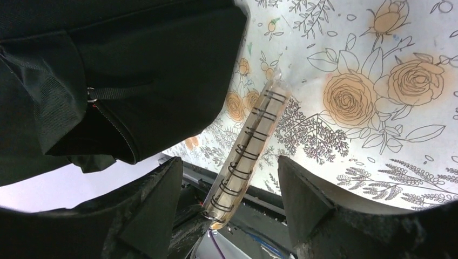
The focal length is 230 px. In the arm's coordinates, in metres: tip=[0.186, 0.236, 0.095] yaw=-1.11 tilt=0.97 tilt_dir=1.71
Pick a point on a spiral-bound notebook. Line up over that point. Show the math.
Spiral-bound notebook: at (231, 184)
Going straight down, the gripper lands at: (319, 116)
Error right in the image ≈ 0.007 m (measured parallel to the ground, though from here the point appears left of the landing spot)
Error up in the image ≈ -0.013 m
Image right, in the arm's axes = (cos(yaw), sin(yaw)) = (cos(-1.11), sin(-1.11)) = (0.445, -0.896)
Image up, in the arm's axes = (-sin(yaw), cos(yaw)) = (0.896, 0.445)
Move = error right × image right + error up × image up = 0.007 × (0.445, -0.896) + (-0.013) × (0.896, 0.445) = (-0.009, -0.012) m
Target = tip + move = (0.186, 0.236) + (-0.009, -0.012) = (0.177, 0.224) m
Length of the move = √((-0.009)² + (-0.012)²) = 0.015 m
Lined up before moving (within 0.02 m)? 0.015 < 0.02, so yes
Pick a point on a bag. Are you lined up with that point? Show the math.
Bag: at (116, 67)
Going straight down, the gripper lands at: (319, 116)
Error right in the image ≈ -0.089 m
Error up in the image ≈ 0.044 m
Image right, in the arm's axes = (cos(yaw), sin(yaw)) = (cos(-1.11), sin(-1.11)) = (0.445, -0.896)
Image up, in the arm's axes = (-sin(yaw), cos(yaw)) = (0.896, 0.445)
Move = error right × image right + error up × image up = -0.089 × (0.445, -0.896) + 0.044 × (0.896, 0.445) = (0.000, 0.099) m
Target = tip + move = (0.186, 0.236) + (0.000, 0.099) = (0.186, 0.335) m
Length of the move = √(0.000² + 0.099²) = 0.099 m
Lined up (within 0.02 m)? 0.099 ≥ 0.02, so no
